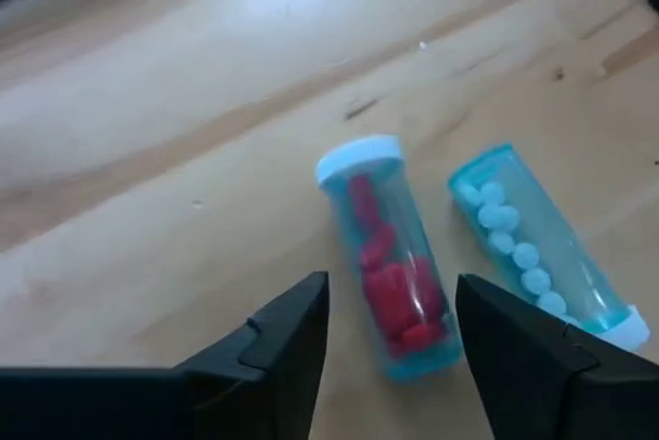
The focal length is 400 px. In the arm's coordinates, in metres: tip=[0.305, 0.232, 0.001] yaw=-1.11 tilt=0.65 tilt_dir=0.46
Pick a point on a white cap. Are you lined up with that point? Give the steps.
White cap: at (627, 335)
Spot straight below the gripper: (400, 292)
Error right in the picture: about 0.052 m
Error up in the picture: about -0.012 m
Picture right, in the arm's axes = (cos(yaw), sin(yaw)) = (cos(-1.11), sin(-1.11)) = (0.445, -0.896)
Picture up, in the arm's axes = (-sin(yaw), cos(yaw)) = (0.896, 0.445)
Move = error right * picture right + error up * picture up = 0.052 * (0.445, -0.896) + (-0.012) * (0.896, 0.445) = (0.012, -0.052) m
Goal = tip + move = (0.305, 0.232) + (0.012, -0.052) = (0.317, 0.180) m
Distance to move = sqrt(0.012^2 + (-0.052)^2) = 0.053 m
Lined up (within 0.02 m)? 0.053 >= 0.02, so no
